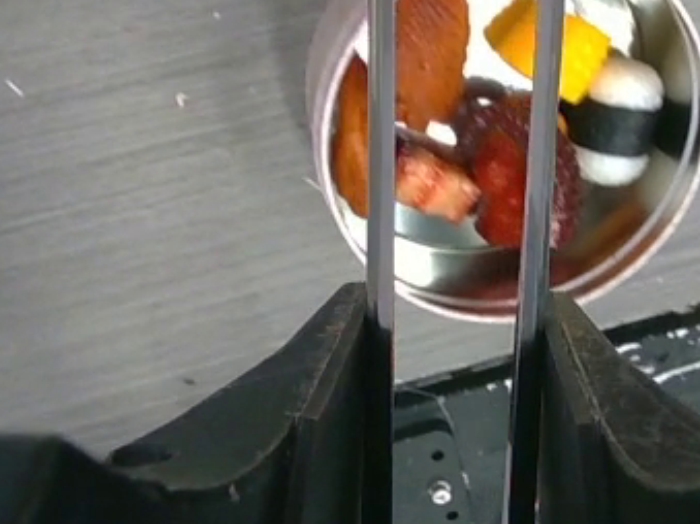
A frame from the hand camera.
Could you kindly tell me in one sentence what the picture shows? The picture shows two metal gripper fingers extending over a shiny bowl that holds colourful food-like items on a grey surface.
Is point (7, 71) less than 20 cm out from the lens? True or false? false
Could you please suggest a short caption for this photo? Gripper over a bowl of food pieces
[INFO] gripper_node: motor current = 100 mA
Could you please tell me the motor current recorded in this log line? The recorded motor current is 100 mA.
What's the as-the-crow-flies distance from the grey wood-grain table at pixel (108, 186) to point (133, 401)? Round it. 10 cm
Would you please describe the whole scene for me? A round metal bowl sits on a grey surface with a wood-like grain and a few small specks on it. Inside are several food-like items, including orange-brown pieces, a red one, a yellow one and a white one with a black band. Two slim metal gripper fingers reach across the view from dark mounts at the bottom.
